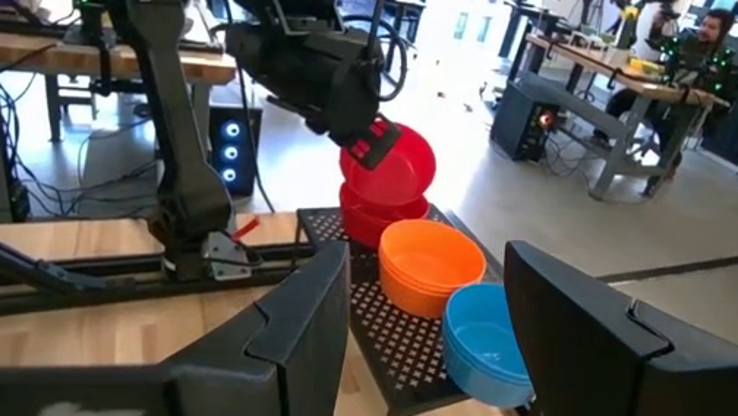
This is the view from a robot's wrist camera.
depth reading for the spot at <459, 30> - 515 centimeters
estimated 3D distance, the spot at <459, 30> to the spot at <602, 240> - 319 centimeters
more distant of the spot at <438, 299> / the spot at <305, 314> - the spot at <438, 299>
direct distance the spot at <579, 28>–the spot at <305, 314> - 418 centimeters
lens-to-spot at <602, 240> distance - 284 centimeters
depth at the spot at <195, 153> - 59 centimeters
